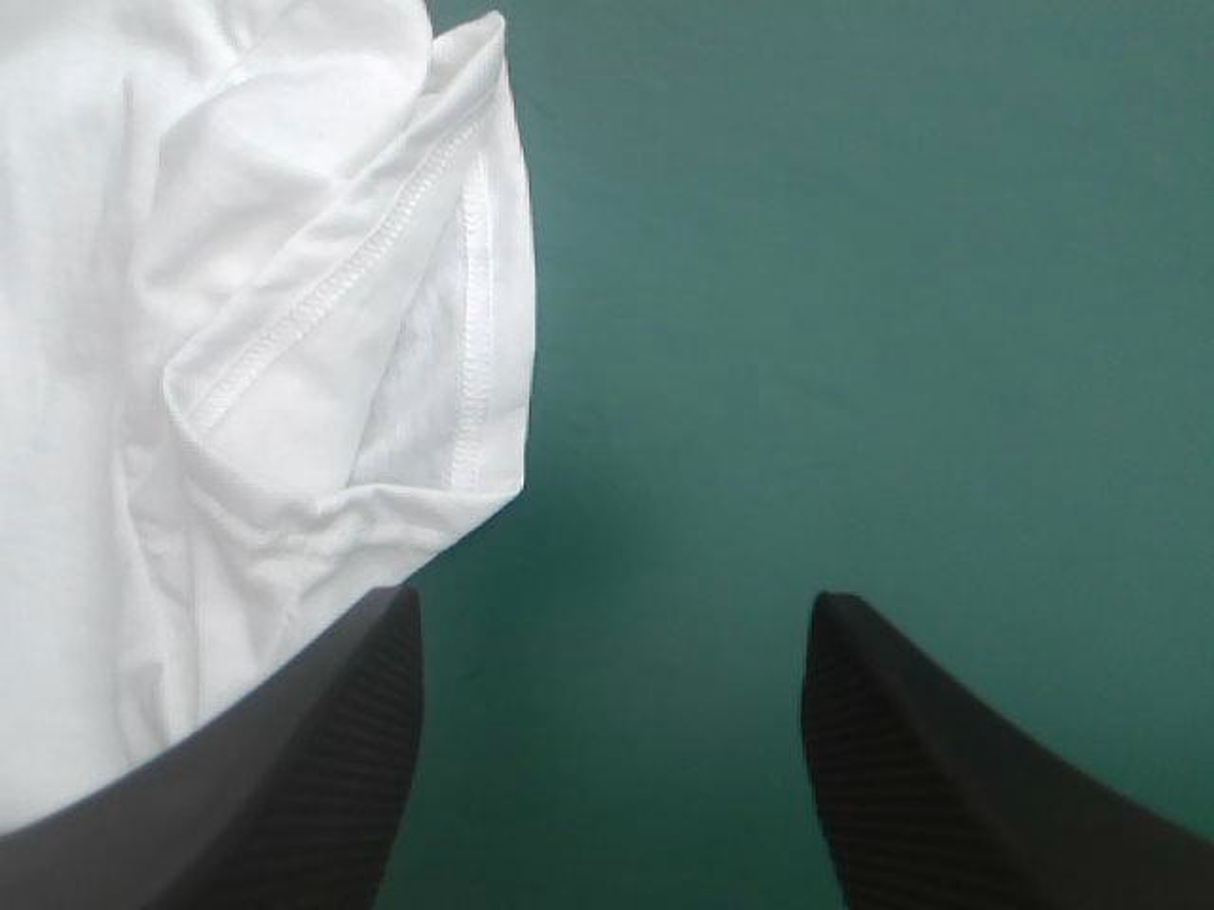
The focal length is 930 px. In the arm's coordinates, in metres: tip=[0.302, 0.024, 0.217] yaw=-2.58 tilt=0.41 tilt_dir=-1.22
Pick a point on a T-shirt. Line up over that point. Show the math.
T-shirt: pixel (268, 279)
Where the gripper would land: (560, 545)
Gap right in the image ≈ -0.078 m
Gap up in the image ≈ 0.069 m
Image right, in the arm's axes = (cos(yaw), sin(yaw)) = (cos(-2.58), sin(-2.58)) = (-0.846, -0.533)
Image up, in the arm's axes = (-sin(yaw), cos(yaw)) = (0.533, -0.846)
Move = gap right · image right + gap up · image up = -0.078 · (-0.846, -0.533) + 0.069 · (0.533, -0.846) = (0.103, -0.017) m
Target = tip + move = (0.302, 0.024) + (0.103, -0.017) = (0.405, 0.007) m
Length of the move = √(0.103² + (-0.017)²) = 0.104 m
Lined up before moving (within 0.02 m)? 0.104 ≥ 0.02, so no
